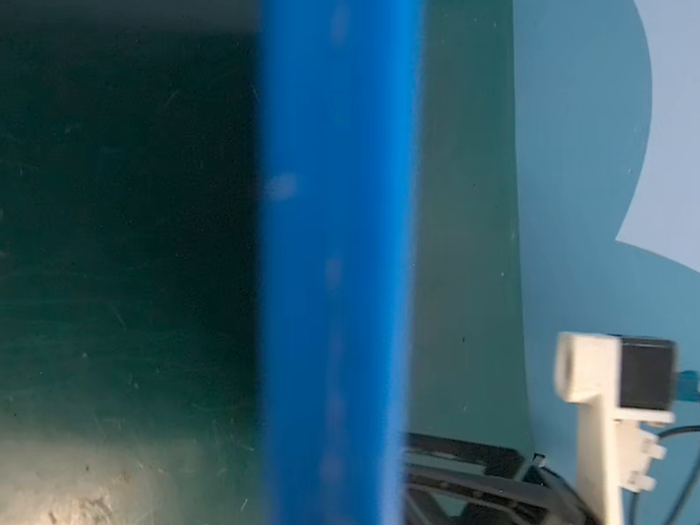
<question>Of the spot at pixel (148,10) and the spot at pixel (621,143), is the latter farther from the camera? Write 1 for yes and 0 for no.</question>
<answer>1</answer>
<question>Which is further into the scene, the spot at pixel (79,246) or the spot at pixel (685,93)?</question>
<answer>It's the spot at pixel (685,93).</answer>
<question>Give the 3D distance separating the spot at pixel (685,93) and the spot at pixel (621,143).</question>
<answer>5.7 centimeters</answer>
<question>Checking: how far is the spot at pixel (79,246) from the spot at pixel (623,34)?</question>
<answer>48.1 centimeters</answer>
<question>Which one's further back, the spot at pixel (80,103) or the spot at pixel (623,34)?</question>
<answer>I'd go with the spot at pixel (623,34).</answer>
